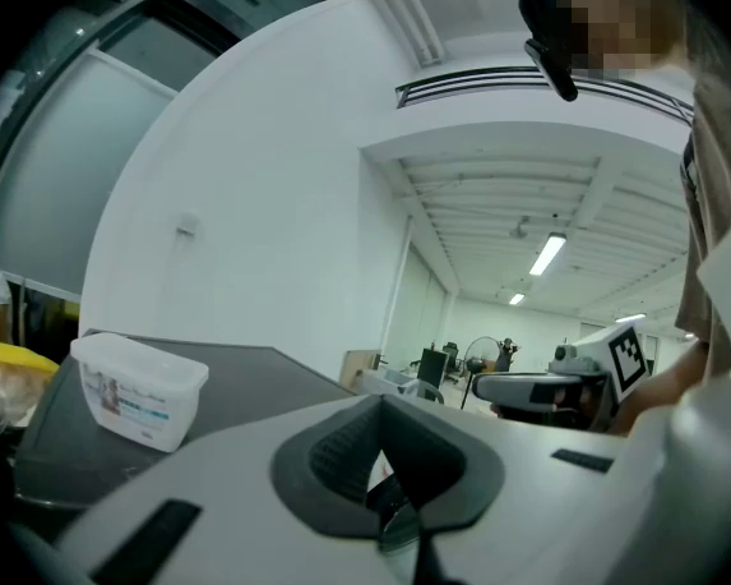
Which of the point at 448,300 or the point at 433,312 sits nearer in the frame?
the point at 433,312

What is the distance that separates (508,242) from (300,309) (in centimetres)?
290.4

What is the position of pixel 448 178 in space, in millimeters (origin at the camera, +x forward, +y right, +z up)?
(1743, 842, 1201)

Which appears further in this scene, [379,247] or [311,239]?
[379,247]

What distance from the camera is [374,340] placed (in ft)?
6.632

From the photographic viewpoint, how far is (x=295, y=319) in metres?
1.187

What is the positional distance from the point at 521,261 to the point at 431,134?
2783mm

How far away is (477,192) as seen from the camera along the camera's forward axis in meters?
1.761

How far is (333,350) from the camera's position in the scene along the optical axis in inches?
59.49

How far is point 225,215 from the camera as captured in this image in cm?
77.7

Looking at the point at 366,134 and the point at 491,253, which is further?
the point at 491,253

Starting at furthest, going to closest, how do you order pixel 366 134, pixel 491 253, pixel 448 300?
pixel 448 300, pixel 491 253, pixel 366 134

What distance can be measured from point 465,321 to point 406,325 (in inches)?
108.58

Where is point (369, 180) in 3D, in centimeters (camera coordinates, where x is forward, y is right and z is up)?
(157.9, 2.5, 98.9)

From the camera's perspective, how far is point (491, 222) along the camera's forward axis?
7.047ft

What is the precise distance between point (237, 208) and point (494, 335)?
5651mm

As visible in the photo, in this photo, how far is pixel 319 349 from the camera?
1.387 m

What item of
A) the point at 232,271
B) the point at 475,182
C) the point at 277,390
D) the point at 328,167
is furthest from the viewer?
the point at 475,182

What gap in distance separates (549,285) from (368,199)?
12.742 ft

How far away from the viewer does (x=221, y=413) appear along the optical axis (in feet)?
0.718

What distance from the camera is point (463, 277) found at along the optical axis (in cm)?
436.6

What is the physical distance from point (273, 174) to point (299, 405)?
1.111m

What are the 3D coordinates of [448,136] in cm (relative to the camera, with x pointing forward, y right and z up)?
(106.8, 55.5, 110.0)
